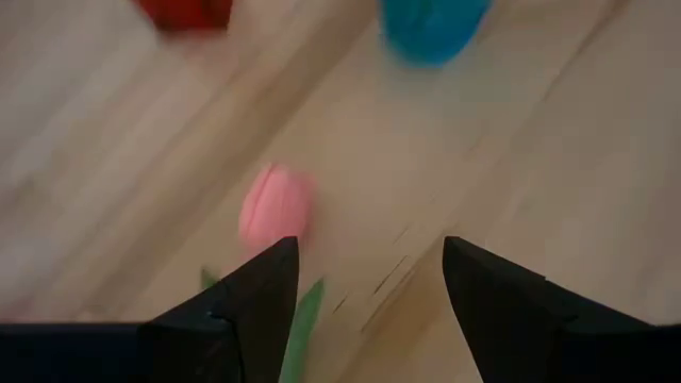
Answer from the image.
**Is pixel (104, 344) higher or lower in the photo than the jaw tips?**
Lower.

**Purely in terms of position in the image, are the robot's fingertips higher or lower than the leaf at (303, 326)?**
Higher.

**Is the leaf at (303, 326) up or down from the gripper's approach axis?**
Down.

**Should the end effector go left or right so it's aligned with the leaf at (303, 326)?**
left

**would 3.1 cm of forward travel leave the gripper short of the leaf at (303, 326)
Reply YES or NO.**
YES.

